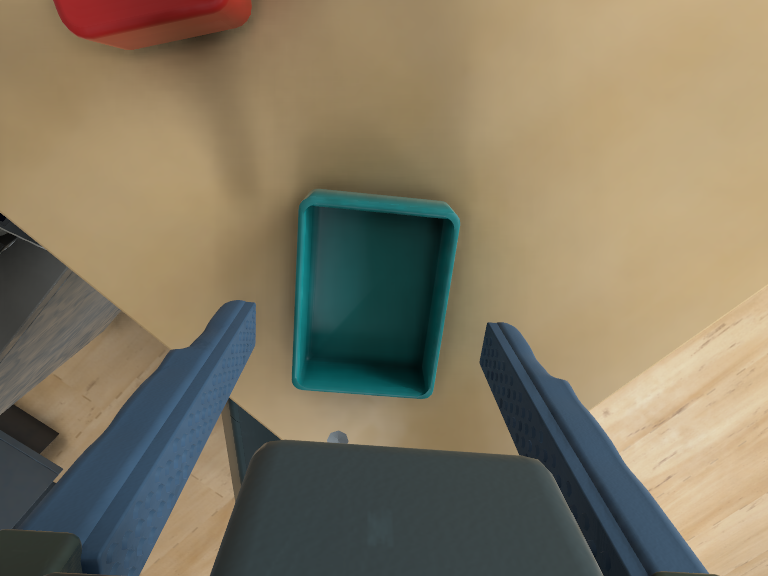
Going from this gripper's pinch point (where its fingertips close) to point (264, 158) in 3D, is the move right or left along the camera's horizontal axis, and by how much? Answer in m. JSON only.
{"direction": "left", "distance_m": 0.045}

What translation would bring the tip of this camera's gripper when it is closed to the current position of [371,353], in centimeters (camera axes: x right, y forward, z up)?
(-0.1, 5.7, -1.5)

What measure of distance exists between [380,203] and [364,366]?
8.3 cm

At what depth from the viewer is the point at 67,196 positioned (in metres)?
0.199

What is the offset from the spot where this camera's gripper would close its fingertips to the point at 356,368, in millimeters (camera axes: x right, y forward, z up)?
(-8, 54, -22)

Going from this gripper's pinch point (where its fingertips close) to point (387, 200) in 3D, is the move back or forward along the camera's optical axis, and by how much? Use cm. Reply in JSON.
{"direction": "forward", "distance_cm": 2.0}

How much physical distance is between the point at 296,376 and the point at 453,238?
0.088 meters

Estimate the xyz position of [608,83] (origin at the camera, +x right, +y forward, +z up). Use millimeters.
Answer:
(90, 188, 82)

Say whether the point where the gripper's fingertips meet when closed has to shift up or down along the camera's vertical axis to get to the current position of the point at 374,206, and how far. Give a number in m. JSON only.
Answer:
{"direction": "up", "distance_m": 0.047}

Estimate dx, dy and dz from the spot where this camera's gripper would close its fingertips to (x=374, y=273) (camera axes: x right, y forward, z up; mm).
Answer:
(0, 43, 23)

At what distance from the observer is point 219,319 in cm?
14.5

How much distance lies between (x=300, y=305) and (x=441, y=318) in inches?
2.28

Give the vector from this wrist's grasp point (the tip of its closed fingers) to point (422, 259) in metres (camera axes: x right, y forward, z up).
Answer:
(0.022, 0.041, 0.029)

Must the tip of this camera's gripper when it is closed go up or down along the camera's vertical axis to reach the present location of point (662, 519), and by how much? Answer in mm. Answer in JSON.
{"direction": "down", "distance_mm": 26}

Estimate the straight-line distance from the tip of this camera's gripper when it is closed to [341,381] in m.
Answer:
0.051

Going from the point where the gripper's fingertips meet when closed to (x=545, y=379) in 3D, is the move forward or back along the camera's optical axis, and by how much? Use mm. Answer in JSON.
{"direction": "back", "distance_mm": 38}

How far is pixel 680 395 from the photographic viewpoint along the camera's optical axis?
111.8 centimetres

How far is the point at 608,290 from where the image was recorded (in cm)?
21.9

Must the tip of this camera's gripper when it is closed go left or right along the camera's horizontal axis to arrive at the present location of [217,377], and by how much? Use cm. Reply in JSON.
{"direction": "left", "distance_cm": 3.8}

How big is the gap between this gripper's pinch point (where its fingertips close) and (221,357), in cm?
5.7
